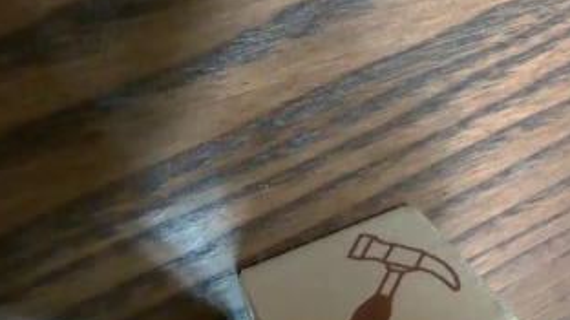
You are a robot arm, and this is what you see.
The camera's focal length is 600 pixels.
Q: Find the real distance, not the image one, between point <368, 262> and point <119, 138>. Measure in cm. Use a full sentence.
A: The vector from point <368, 262> to point <119, 138> has a length of 4 centimetres.
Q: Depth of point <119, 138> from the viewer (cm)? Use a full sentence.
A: Point <119, 138> lies at roughly 7 centimetres from the camera.
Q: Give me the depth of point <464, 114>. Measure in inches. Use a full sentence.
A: Point <464, 114> has a depth from the camera of 4 inches.
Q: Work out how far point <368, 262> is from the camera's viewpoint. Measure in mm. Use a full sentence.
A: The distance from the camera to point <368, 262> is 87 millimetres.
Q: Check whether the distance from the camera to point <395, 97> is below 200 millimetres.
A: yes
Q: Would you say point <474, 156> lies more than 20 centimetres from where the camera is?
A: no
